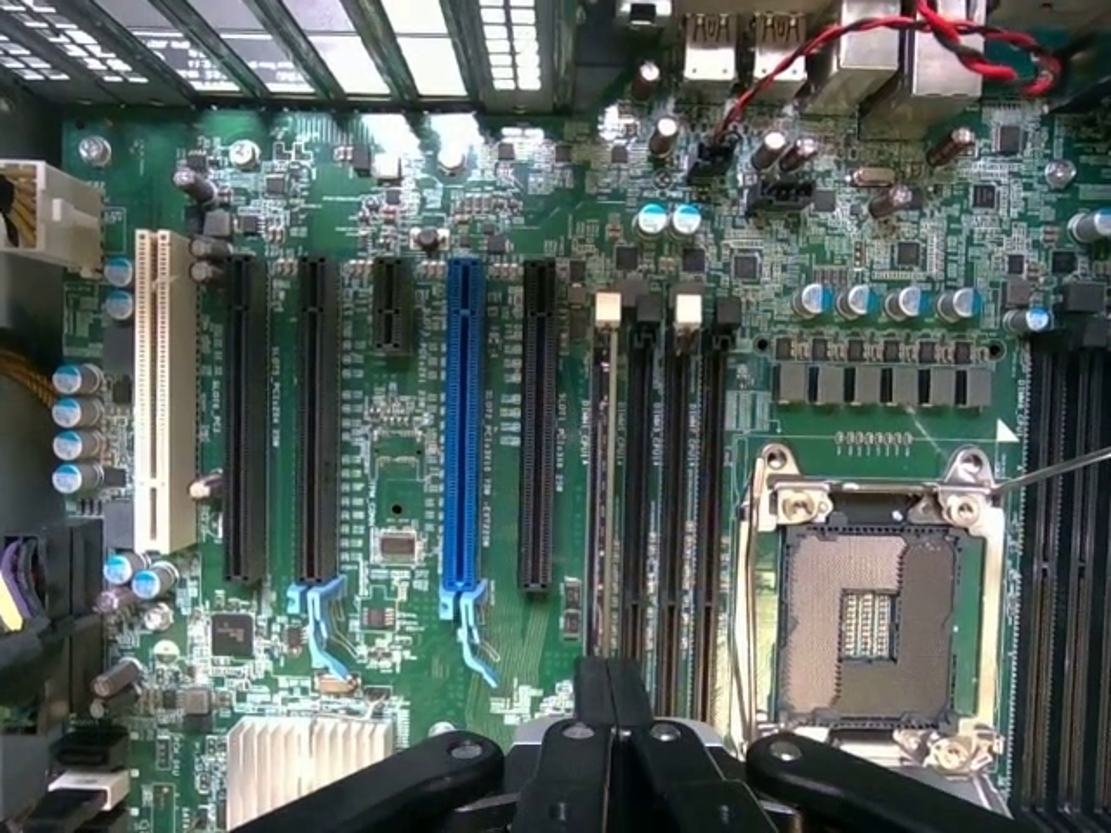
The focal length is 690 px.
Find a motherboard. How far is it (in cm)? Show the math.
Position in the image: (473, 403)
Endpoints: (56, 474), (1022, 452)
Apparent span = sqrt((1022 - 56)^2 + (474 - 452)^2) = 966 px
Actual span ≈ 27.2 cm
Distance from the camera = focal length * actual span / apparent span = 690 * 27.2 / 966 = 19.4 cm
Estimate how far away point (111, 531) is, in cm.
19.1
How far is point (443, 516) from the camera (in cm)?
18.8
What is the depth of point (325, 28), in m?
0.153
